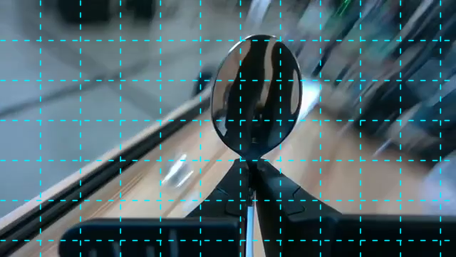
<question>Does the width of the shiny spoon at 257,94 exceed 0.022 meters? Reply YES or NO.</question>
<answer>YES</answer>
